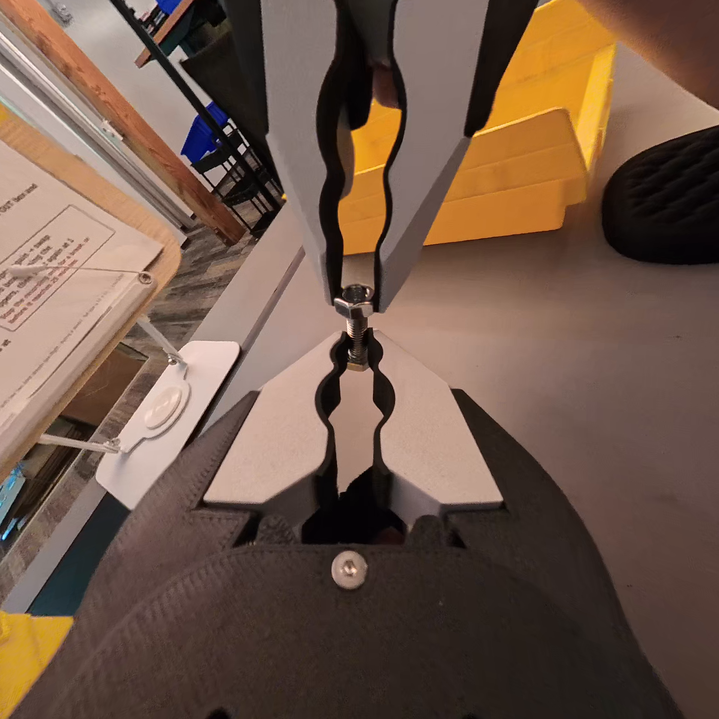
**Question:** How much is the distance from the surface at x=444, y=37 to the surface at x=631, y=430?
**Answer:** My estimate is 20.0 cm.

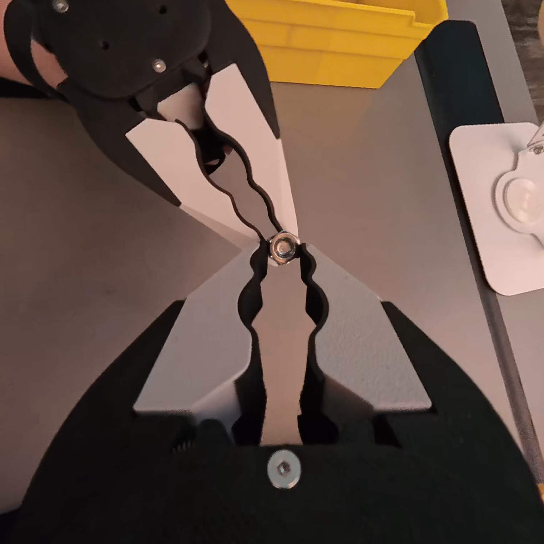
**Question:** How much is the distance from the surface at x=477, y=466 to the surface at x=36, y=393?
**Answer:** My estimate is 31.4 cm.

